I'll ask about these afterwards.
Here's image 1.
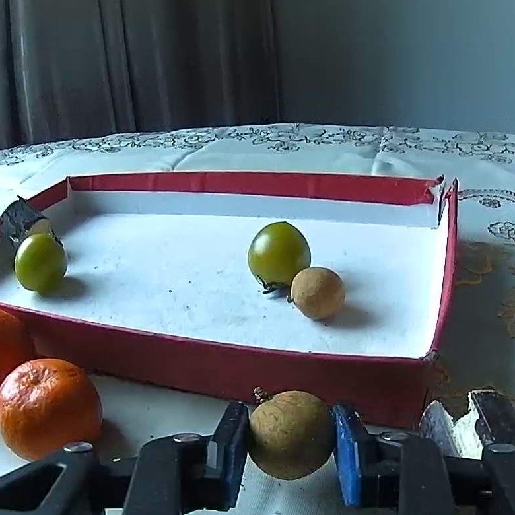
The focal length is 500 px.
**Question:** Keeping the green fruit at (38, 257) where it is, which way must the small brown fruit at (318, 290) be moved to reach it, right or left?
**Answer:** left

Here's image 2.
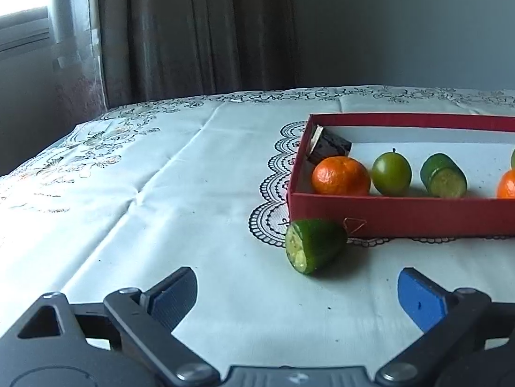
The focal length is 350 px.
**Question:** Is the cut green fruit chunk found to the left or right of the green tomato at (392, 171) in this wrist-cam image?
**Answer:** left

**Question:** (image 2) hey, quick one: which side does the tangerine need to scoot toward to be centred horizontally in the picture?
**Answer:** left

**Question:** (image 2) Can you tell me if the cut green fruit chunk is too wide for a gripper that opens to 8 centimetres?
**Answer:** no

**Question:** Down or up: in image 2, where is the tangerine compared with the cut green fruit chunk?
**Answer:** up

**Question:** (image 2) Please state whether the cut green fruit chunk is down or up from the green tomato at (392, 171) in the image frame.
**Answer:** down

